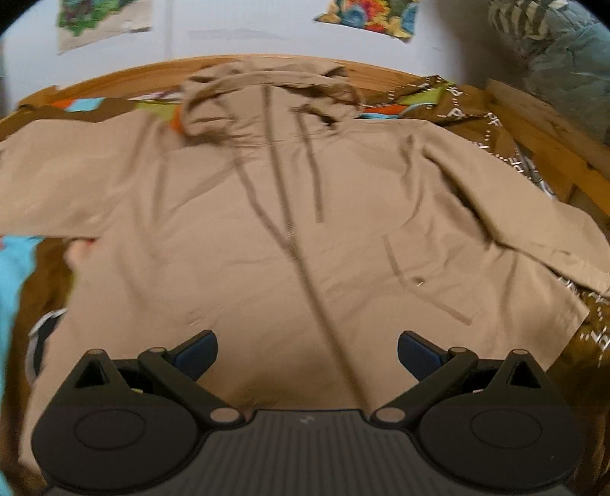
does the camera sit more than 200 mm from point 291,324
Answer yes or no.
Yes.
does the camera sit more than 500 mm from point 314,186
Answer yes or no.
No.
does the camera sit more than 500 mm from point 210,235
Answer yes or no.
No.
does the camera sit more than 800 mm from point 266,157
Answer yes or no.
No.
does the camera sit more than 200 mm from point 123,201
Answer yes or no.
Yes.
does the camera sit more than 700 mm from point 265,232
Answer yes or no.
No.
